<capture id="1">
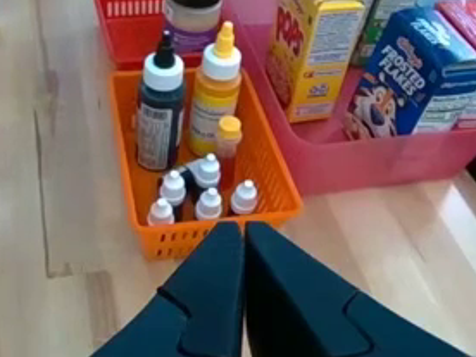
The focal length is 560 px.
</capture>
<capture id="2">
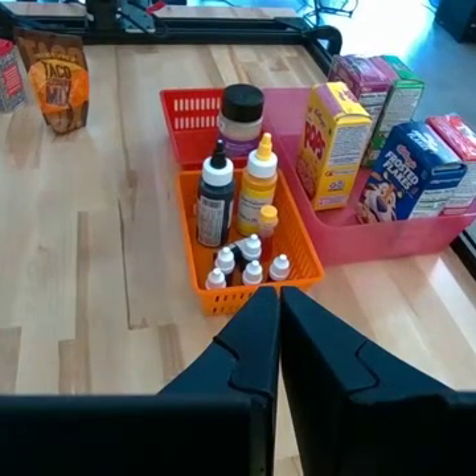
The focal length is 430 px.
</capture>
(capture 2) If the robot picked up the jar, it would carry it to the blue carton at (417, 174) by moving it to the right in the frame.
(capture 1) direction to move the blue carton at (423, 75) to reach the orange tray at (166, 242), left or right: left
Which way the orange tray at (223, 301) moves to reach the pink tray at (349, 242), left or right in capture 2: right.
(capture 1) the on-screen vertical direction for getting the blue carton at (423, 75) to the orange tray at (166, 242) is down
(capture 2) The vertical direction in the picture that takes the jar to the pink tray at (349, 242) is down.
